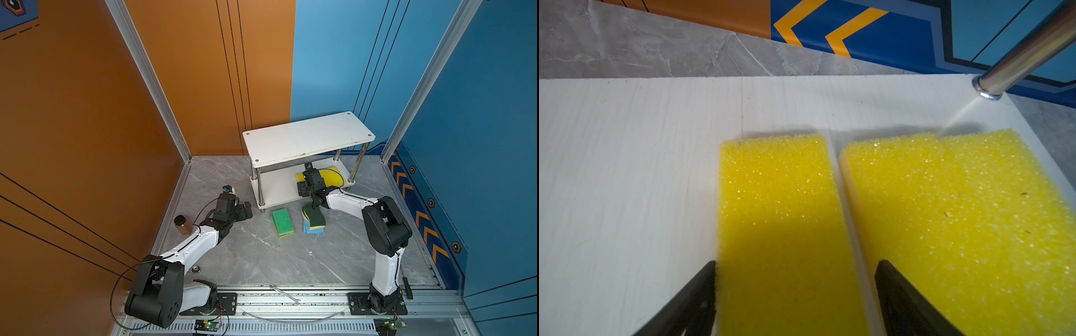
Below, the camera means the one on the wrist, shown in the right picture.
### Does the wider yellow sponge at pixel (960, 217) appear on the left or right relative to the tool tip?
right

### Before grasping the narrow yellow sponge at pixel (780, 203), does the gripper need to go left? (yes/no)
Yes

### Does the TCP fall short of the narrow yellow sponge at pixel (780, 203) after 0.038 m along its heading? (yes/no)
No

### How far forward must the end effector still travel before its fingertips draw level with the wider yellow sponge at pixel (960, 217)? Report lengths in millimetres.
23

